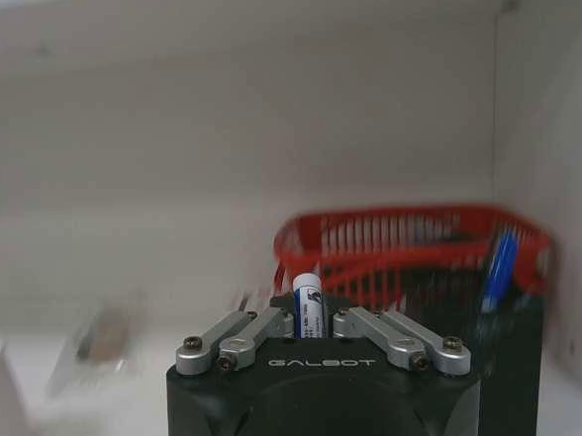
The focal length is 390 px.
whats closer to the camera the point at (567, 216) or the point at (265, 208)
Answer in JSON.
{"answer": "point at (567, 216)"}
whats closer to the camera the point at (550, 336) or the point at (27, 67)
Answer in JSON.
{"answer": "point at (550, 336)"}
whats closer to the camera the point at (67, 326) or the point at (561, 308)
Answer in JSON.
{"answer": "point at (561, 308)"}
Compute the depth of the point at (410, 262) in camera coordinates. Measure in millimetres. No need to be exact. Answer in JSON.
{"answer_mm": 318}
